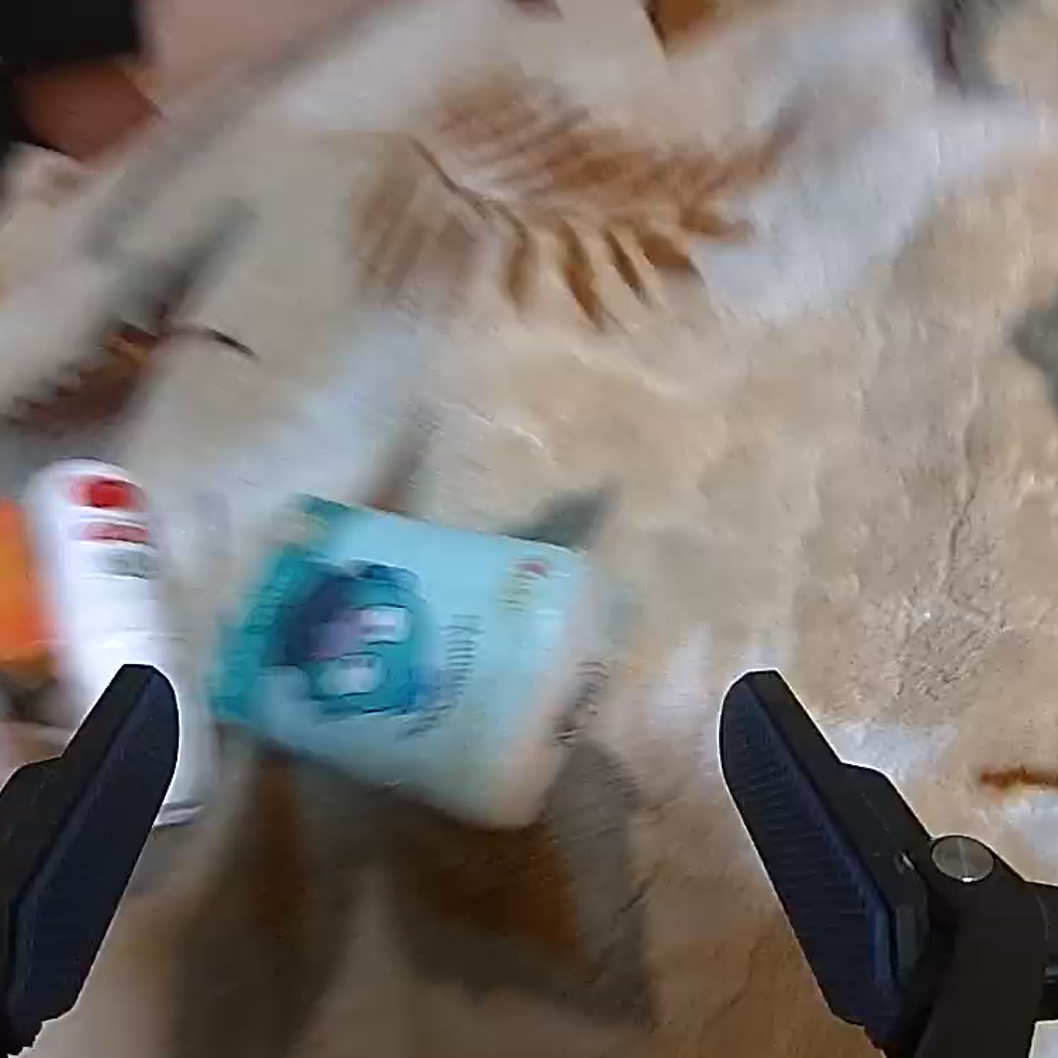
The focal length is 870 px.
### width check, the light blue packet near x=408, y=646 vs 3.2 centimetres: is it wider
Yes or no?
Yes.

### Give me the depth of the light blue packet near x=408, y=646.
15.8 centimetres.

